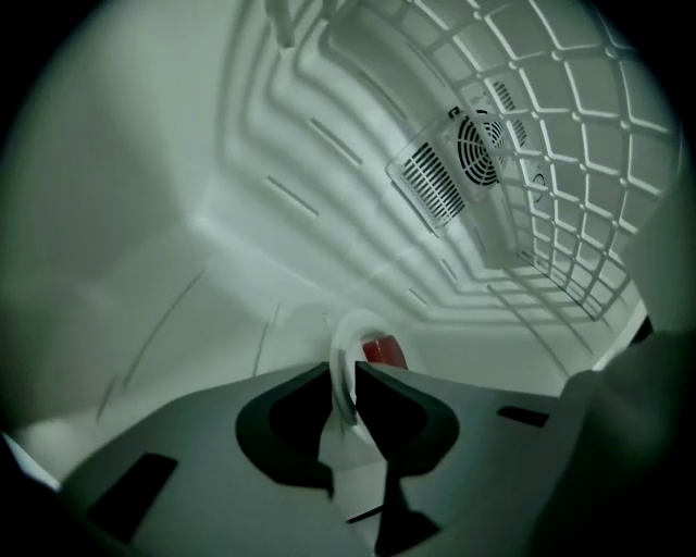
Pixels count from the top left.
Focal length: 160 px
Say the depth of pixel (336, 208).
a: 29.9 centimetres b: 14.9 centimetres c: 60.0 centimetres d: 7.4 centimetres
b

Say the depth of pixel (480, 188).
a: 14.3 centimetres b: 30.4 centimetres
a

Say the depth of pixel (282, 205).
a: 6.8 centimetres b: 27.8 centimetres c: 13.7 centimetres
c

Say the depth of pixel (467, 201).
a: 10.5 centimetres b: 4.7 centimetres c: 7.0 centimetres d: 15.6 centimetres
d

Say the depth of pixel (313, 157).
a: 4.8 centimetres b: 11.9 centimetres c: 7.5 centimetres
b

Say the depth of pixel (437, 350).
a: 23.1 centimetres b: 13.7 centimetres
a

Report the depth value at pixel (433, 143).
a: 11.9 centimetres b: 17.7 centimetres
a

